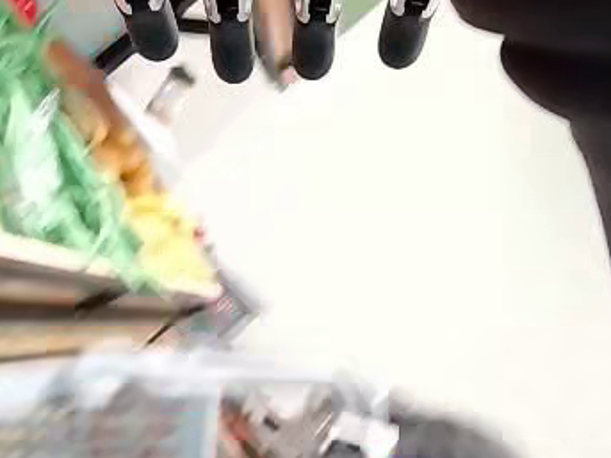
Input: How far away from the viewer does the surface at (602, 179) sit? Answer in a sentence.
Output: The surface at (602, 179) sits about 0.150 m away.
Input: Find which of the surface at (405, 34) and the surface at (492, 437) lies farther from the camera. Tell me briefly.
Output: The surface at (492, 437).
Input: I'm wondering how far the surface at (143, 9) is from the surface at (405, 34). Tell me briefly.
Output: Straight line: 0.085 m.
